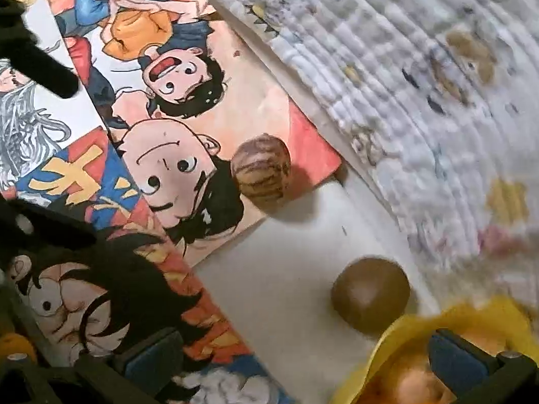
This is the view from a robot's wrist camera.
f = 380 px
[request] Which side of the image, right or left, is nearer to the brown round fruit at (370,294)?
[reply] right
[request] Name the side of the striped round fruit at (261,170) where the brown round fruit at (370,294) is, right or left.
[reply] right
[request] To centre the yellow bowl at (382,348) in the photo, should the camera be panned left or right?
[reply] right
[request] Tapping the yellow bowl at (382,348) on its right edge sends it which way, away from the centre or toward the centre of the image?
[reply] toward the centre
